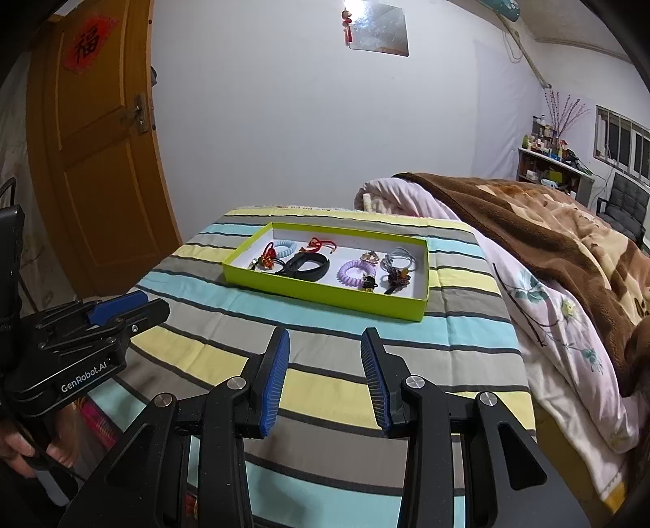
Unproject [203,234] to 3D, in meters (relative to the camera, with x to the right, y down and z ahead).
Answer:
(-0.263, -0.084, 0.503)

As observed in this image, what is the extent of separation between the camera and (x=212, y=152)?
1.162 m

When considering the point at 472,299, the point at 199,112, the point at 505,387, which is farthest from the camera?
the point at 199,112

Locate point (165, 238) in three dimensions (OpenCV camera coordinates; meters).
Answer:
(-0.754, -0.165, 1.016)

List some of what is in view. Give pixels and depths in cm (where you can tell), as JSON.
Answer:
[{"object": "orange door", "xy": [102, 142]}, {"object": "shallow lime-green box", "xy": [325, 293], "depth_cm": 29.3}, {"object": "purple coil hair tie", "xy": [356, 271]}, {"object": "black band", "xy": [306, 264]}, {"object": "light-blue coil hair tie", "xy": [283, 246]}, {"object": "brown blanket", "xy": [561, 228]}]

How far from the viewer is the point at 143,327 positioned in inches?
5.40

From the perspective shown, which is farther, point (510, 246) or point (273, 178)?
point (273, 178)

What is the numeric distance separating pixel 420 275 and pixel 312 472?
0.936 ft

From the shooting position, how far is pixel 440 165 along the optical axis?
4.896 feet

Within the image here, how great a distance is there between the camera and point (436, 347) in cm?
24.0

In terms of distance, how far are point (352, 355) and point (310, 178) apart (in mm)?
1303

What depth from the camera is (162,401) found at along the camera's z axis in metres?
0.063

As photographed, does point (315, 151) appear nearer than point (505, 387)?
No

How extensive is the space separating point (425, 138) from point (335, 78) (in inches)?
27.45

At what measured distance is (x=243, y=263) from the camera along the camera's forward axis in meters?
0.385

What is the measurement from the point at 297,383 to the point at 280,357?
13.4 centimetres

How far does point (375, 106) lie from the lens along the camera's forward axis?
1.201m

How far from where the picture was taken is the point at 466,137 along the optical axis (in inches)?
55.35
